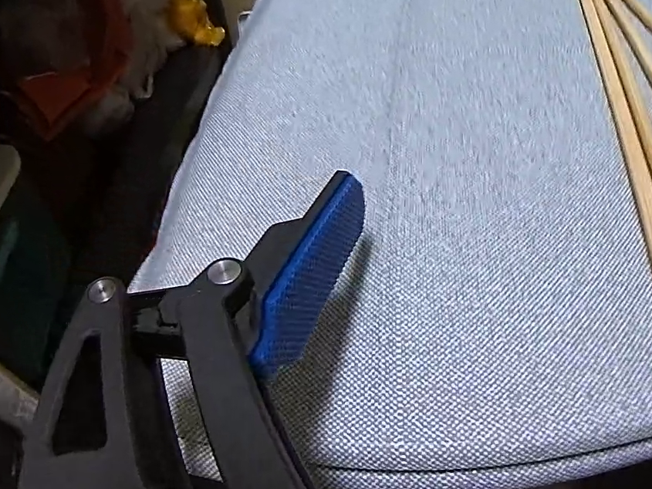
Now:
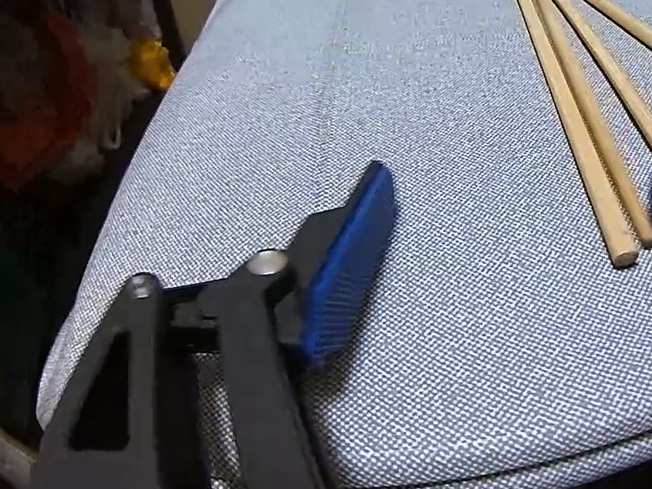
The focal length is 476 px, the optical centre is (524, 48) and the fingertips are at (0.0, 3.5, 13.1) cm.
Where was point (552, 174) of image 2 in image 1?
[606, 198]
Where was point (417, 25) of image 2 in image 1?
[478, 29]
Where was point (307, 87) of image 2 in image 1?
[376, 88]
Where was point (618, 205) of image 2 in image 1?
out of view
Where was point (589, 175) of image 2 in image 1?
[643, 200]
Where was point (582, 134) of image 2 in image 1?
[638, 158]
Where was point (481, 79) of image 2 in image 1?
[542, 95]
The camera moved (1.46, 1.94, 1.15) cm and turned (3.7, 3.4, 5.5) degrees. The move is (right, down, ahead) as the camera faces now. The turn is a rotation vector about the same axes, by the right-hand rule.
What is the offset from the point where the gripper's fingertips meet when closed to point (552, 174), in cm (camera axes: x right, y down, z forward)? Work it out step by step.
Same point in image 1: (606, 198)
Lens distortion: small
With the camera's turn undone = (606, 198) rotated by (-3.7, -3.4, -5.5) degrees = (594, 224)
Shift in y = 224 - 174 = 50 px
Pixels from centre = 224 - 48 = 176 px
Depth = (focal length · move down - pixels from centre · move ahead) / shift = (476 · 1.94 - 176 · 1.15) / 50 = (923.44 - 202.4) / 50 = 721.04 / 50 = 14.4 cm
Right of the camera = (x - centre x) · depth / focal length = (552 - 524) · 14.4 / 476 = 0.8 cm
Down from the camera = (y - centre y) · depth / focal length = (174 - 48) · 14.4 / 476 = 3.8 cm
From the fingertips = (right, down, depth) - fingertips = (0.8, 3.8, 14.4) - (0.0, 3.5, 13.1) = (0.8, 0.3, 1.3) cm
Is that point where the fingertips would close? maybe
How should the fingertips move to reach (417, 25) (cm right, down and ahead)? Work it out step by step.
Same point in image 1: (478, 29)
Lens distortion: small
With the camera's turn undone = (478, 29) rotated by (-3.7, -3.4, -5.5) degrees = (449, 66)
Shift in y = 66 - 25 = 41 px
Pixels from centre = 66 - 48 = 18 px
Depth = (focal length · move down - pixels from centre · move ahead) / shift = (476 · 1.94 - 18 · 1.15) / 41 = (923.44 - 20.7) / 41 = 902.74 / 41 = 22.0 cm
Right of the camera ≈ -5.1 cm
Down from the camera ≈ -1.1 cm
From the fingertips = (right, down, depth) - fingertips = (-5.1, -1.1, 22.0) - (0.0, 3.5, 13.1) = (-5.1, -4.6, 8.9) cm
Is that point where the fingertips would close? no
